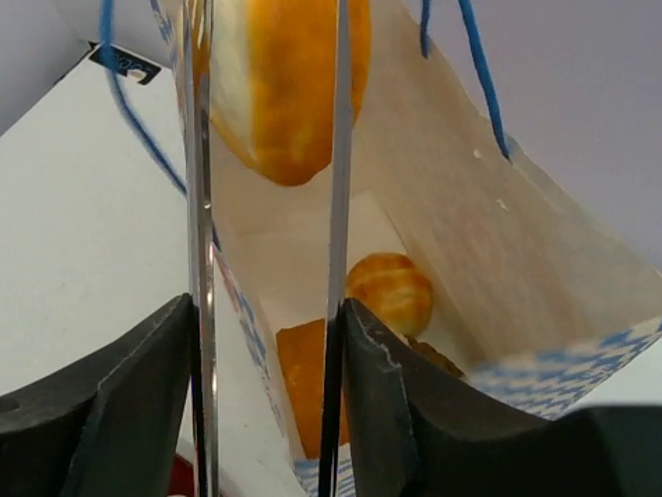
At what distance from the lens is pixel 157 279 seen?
0.53 meters

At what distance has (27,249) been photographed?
1.853ft

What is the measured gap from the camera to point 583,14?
34.3 centimetres

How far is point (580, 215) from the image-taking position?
0.760ft

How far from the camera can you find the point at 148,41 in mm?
656

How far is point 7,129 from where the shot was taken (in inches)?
27.54

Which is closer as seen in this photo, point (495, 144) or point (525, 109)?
point (495, 144)

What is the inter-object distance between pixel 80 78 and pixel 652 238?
2.172 ft

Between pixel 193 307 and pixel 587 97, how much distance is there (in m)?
0.34

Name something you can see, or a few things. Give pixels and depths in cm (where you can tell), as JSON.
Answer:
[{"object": "round bun", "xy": [390, 293], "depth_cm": 42.0}, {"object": "bag", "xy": [499, 257]}, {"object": "bread", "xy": [277, 32]}]

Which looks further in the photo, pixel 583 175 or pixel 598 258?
pixel 583 175

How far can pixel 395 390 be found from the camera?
85 mm

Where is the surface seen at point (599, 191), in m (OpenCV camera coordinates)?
(0.214, -0.045, 0.451)

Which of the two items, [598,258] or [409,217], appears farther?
[409,217]

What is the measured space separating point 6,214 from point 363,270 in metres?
0.42

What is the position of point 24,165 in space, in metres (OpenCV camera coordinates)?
(-0.365, -0.099, 0.623)

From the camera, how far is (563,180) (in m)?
0.46

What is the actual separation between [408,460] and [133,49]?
737 millimetres
